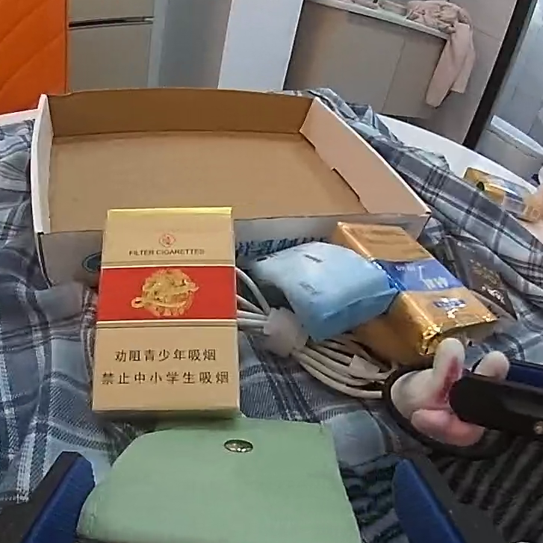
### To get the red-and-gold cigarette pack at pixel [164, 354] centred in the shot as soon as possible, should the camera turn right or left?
left

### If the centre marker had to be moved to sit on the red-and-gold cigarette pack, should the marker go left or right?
left

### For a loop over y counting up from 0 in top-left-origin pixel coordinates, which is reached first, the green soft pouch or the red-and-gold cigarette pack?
the red-and-gold cigarette pack

